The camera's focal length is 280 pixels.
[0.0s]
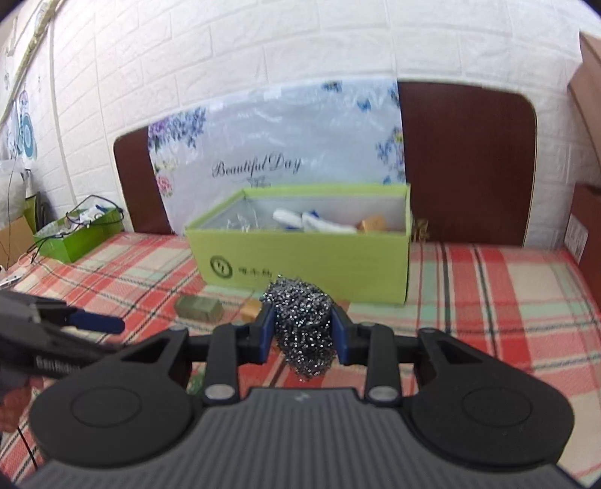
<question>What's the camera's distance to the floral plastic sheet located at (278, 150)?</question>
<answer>42.2 cm</answer>
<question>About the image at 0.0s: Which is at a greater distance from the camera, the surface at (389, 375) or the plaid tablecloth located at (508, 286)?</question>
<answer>The plaid tablecloth located at (508, 286)</answer>
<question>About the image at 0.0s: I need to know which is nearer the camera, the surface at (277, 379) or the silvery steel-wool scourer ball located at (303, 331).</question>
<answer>The silvery steel-wool scourer ball located at (303, 331)</answer>
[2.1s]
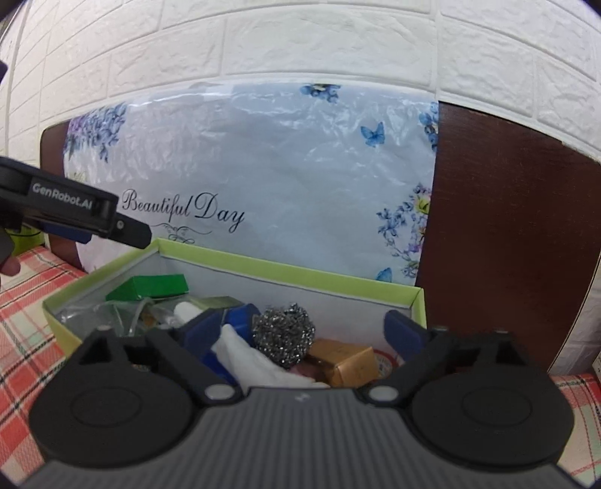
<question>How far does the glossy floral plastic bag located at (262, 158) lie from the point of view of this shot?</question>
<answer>22.5 cm</answer>
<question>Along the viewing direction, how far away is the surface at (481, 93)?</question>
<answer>17.6 cm</answer>
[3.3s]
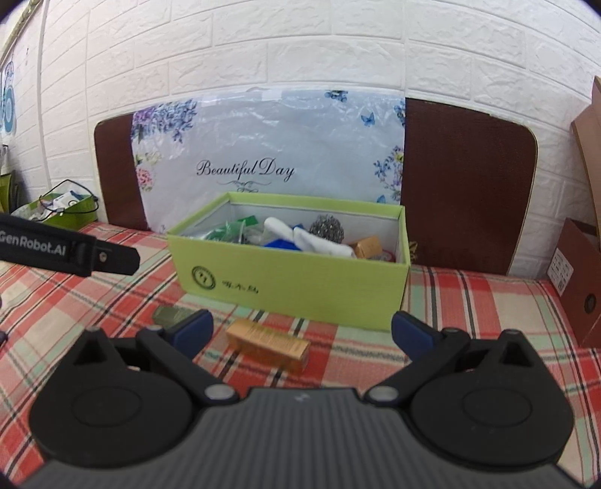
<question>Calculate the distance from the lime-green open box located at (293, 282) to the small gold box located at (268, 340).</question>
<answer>6.7 cm</answer>
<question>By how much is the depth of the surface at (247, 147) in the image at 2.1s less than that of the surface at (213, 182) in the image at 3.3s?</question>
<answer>22.2 cm</answer>
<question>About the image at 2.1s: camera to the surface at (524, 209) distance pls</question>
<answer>17.7 cm</answer>
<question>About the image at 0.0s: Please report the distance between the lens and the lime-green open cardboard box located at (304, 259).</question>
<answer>30.2 cm</answer>
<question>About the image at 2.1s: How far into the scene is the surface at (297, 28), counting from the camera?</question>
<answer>19.9 cm</answer>
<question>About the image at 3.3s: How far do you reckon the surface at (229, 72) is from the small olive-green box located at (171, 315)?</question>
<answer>36.9 cm</answer>
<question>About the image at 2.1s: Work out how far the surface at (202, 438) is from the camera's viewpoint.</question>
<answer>4.1 cm</answer>
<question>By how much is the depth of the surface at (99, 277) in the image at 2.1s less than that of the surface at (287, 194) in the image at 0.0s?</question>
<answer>23.8 cm</answer>
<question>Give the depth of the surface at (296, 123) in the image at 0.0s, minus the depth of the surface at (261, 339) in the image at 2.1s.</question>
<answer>20.9 cm</answer>
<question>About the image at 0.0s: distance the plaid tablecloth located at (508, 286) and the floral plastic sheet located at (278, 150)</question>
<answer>38.3 cm</answer>
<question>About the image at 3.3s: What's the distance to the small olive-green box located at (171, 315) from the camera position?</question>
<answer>28.5 cm</answer>
